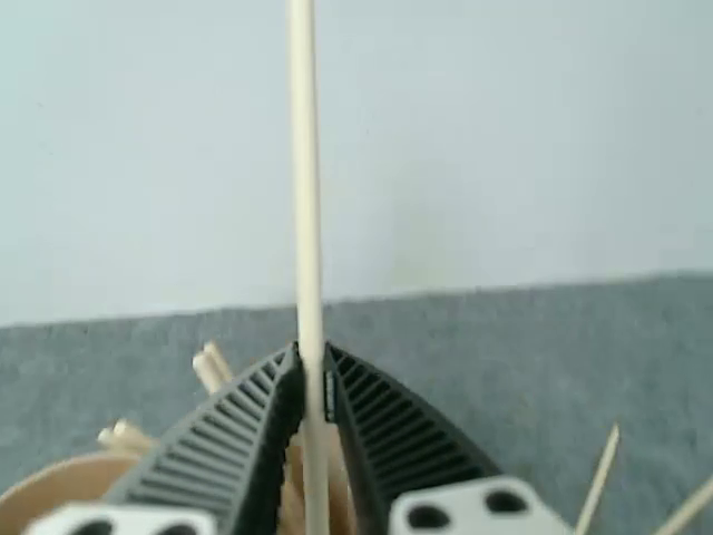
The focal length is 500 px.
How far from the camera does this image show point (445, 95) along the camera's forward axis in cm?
34.9

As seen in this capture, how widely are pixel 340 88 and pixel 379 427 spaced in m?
0.29

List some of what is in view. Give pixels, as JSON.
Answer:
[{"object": "wooden chopstick", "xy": [303, 180]}]

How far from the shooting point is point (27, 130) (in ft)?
1.12

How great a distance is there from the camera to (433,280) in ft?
1.46

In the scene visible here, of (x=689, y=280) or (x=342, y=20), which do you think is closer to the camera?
(x=342, y=20)

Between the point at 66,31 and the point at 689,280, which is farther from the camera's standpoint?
the point at 689,280

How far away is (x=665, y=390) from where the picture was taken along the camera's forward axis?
0.37m

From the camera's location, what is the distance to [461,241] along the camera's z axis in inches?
16.75

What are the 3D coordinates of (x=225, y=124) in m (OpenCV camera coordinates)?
(-0.088, -0.099, 0.350)

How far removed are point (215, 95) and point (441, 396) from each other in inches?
10.32

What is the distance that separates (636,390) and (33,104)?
461 millimetres

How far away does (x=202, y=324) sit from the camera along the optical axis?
0.42 m

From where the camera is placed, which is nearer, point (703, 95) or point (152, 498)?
point (152, 498)

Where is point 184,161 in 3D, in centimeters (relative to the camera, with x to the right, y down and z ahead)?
(-12.1, -7.7, 36.5)

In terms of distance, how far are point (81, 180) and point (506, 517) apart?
1.251 ft

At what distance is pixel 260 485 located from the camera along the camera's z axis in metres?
0.09

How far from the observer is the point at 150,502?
0.08 m
